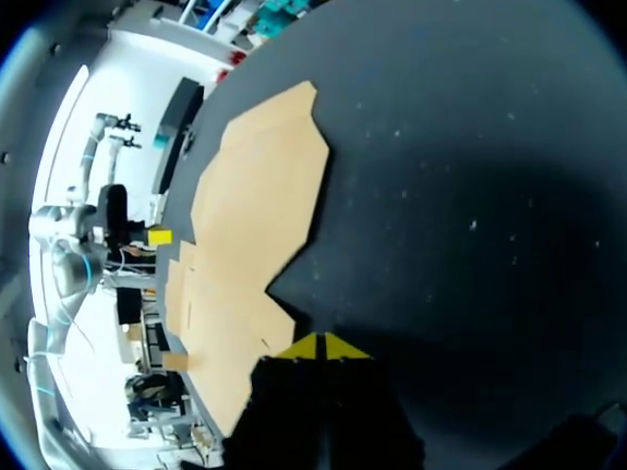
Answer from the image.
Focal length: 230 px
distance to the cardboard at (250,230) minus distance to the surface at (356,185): 7 centimetres
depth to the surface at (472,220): 8 centimetres
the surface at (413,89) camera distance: 10 centimetres
